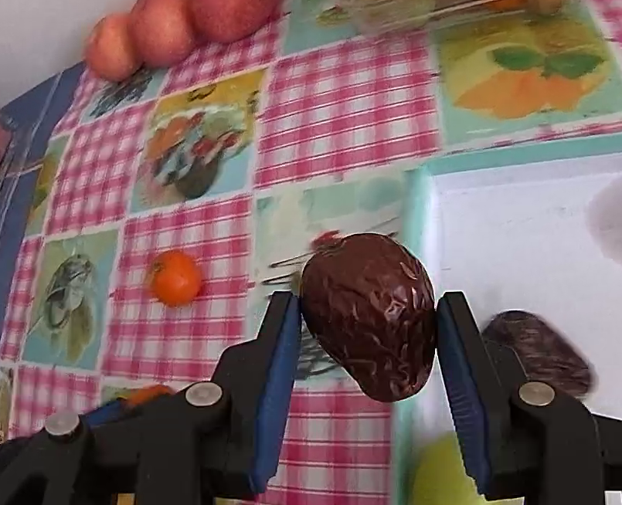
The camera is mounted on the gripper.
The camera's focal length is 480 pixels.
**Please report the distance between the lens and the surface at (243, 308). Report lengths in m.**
~0.274 m

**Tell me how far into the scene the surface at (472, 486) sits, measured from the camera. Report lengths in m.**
~0.155 m

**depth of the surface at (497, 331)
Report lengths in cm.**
~17.7 cm

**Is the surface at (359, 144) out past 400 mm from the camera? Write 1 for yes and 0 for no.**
0

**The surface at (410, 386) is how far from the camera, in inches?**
~4.7 in

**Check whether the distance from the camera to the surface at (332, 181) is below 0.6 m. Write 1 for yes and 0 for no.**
1

